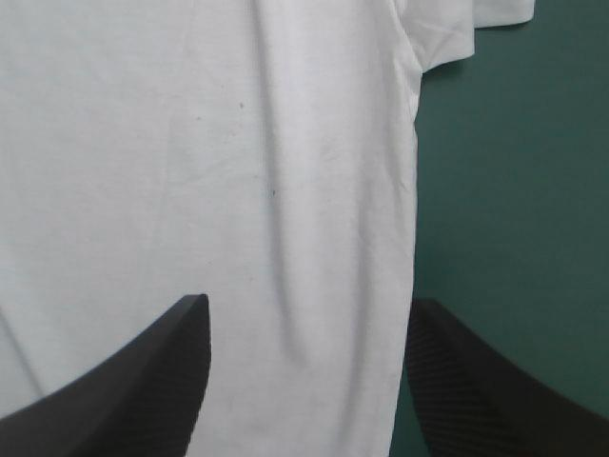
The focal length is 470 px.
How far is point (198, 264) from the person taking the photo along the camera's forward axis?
0.877 feet

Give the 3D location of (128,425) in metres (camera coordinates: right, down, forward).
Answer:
(-0.026, 0.033, 0.071)

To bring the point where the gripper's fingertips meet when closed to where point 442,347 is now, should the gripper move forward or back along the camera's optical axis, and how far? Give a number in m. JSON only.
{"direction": "back", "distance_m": 0.027}

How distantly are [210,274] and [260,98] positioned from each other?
10.3cm

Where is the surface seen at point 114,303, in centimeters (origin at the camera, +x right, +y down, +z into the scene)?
(-11.0, 5.6, 27.5)

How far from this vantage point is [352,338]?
25.5 cm

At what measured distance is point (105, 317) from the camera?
276 mm

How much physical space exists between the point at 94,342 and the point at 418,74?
23.7 cm

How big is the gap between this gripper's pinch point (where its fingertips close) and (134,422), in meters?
0.06

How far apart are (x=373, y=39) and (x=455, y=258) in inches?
4.87

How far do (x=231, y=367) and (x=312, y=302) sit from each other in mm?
60

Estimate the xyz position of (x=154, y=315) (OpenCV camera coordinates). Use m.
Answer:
(-0.085, 0.063, 0.271)

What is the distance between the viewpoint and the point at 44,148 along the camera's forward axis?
0.28 m

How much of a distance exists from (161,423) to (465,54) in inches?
8.84

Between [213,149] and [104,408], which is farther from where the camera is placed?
[213,149]

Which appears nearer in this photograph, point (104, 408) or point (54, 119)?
point (104, 408)

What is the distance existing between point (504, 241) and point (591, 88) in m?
0.09

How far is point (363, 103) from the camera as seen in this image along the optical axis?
0.25 m

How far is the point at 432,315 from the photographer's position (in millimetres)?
107

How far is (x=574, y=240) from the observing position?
0.24 m

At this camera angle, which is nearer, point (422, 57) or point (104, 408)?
point (104, 408)

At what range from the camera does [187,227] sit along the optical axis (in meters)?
0.27

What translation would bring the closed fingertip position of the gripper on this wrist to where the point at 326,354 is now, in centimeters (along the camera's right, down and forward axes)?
(1.1, 4.9, 13.5)

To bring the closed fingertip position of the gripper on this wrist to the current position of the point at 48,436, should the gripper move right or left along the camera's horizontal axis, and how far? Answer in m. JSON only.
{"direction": "left", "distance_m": 0.035}

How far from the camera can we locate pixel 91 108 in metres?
0.28
